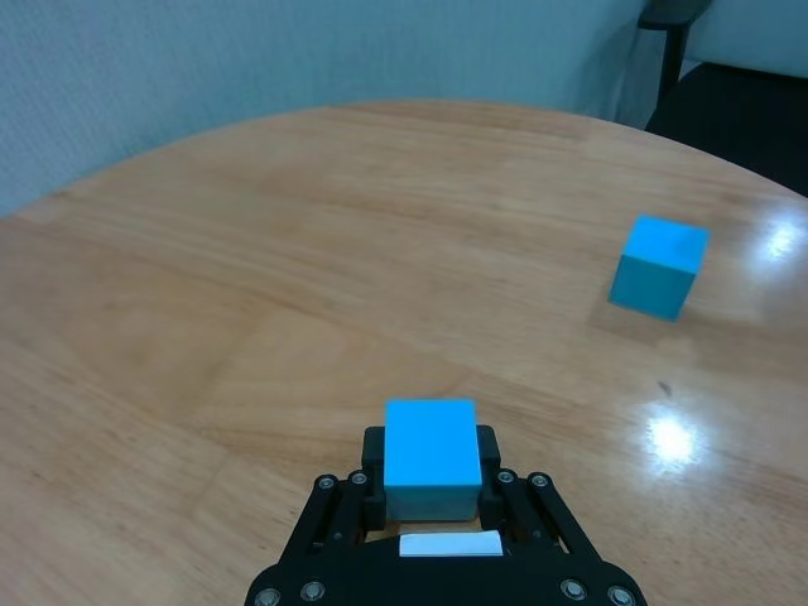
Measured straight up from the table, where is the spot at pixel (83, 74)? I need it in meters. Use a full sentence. The spot at pixel (83, 74) is 0.060 meters above the table.
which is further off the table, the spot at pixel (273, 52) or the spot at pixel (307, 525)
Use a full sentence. The one that's higher is the spot at pixel (307, 525).
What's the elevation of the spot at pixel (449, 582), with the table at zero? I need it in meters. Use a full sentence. Measured up from the table, the spot at pixel (449, 582) is at 0.074 meters.
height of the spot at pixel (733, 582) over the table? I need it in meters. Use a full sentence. Relative to the table, the height of the spot at pixel (733, 582) is 0.000 meters.
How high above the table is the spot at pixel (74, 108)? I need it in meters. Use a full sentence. Relative to the table, the height of the spot at pixel (74, 108) is 0.043 meters.
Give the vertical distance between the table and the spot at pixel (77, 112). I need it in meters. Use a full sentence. Relative to the table, the height of the spot at pixel (77, 112) is 0.040 meters.
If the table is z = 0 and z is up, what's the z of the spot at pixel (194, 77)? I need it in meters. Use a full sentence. Relative to the table, the height of the spot at pixel (194, 77) is 0.027 meters.
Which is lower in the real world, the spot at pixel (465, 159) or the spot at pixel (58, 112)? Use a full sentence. The one that's lower is the spot at pixel (465, 159).
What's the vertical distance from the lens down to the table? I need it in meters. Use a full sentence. The lens's height over the table is 0.182 meters.
